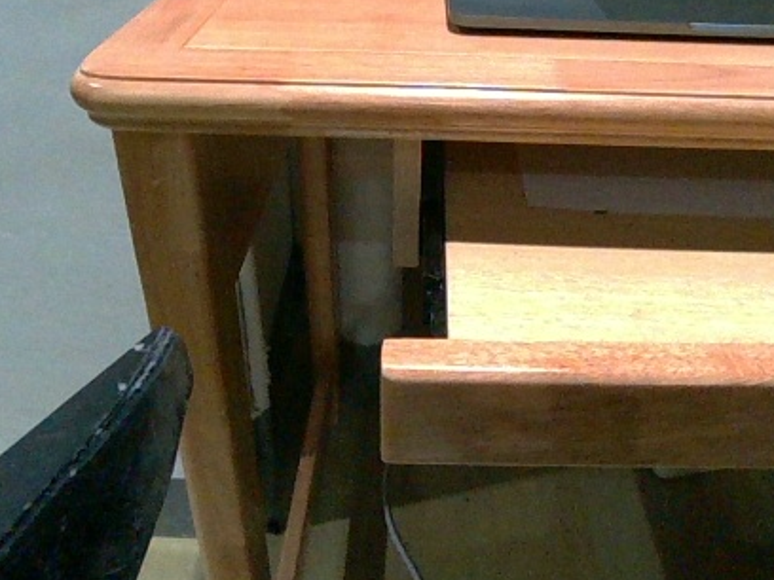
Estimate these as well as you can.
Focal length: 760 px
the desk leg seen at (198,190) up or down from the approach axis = Down.
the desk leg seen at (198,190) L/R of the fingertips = Left.
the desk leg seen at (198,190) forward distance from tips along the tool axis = 25cm.
